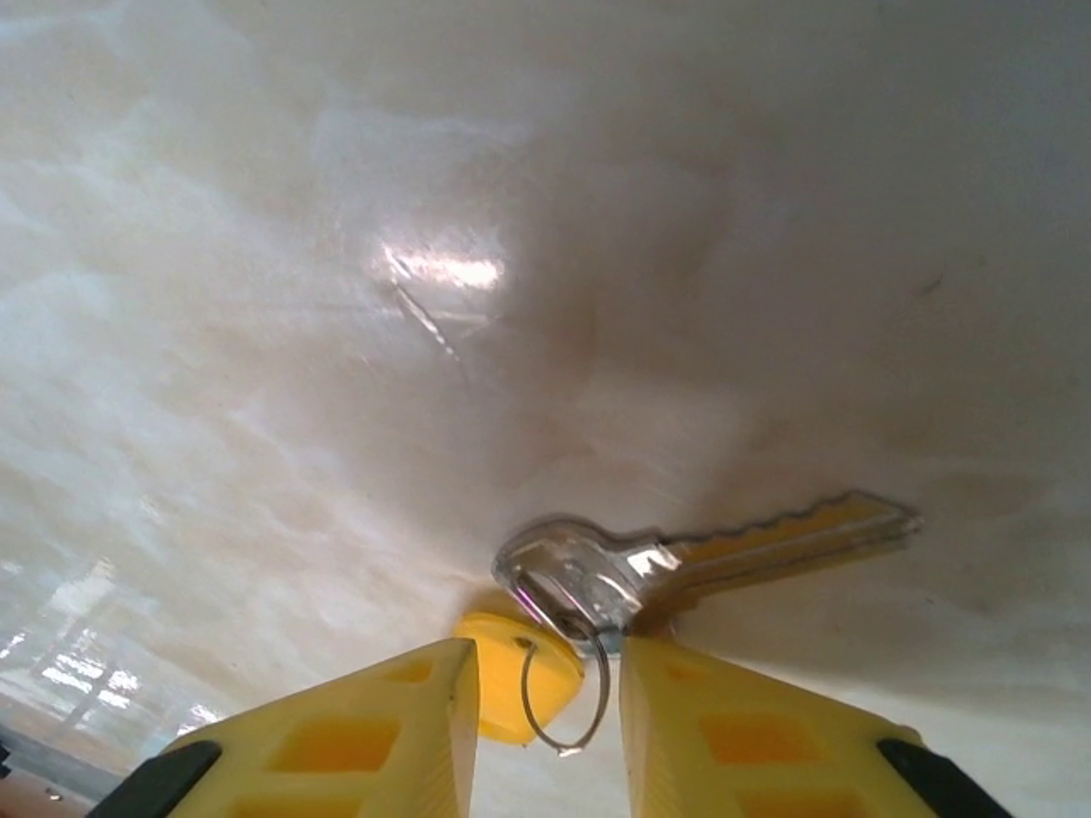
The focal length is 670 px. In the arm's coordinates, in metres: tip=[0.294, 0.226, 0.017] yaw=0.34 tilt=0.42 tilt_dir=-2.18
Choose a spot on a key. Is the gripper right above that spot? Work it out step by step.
Key: at (566, 570)
Spot straight below the gripper: (566, 626)
Gap right in the image ≈ -0.001 m
Gap up in the image ≈ 0.013 m
Image right, in the arm's axes = (cos(yaw), sin(yaw)) = (cos(0.34), sin(0.34)) = (0.943, 0.333)
Image up, in the arm's axes = (-sin(yaw), cos(yaw)) = (-0.333, 0.943)
Move = gap right × image right + gap up × image up = -0.001 × (0.943, 0.333) + 0.013 × (-0.333, 0.943) = (-0.005, 0.012) m
Target = tip + move = (0.294, 0.226) + (-0.005, 0.012) = (0.289, 0.238) m
Length of the move = √((-0.005)² + 0.012²) = 0.013 m
Lined up (within 0.02 m)? 0.013 < 0.02, so yes
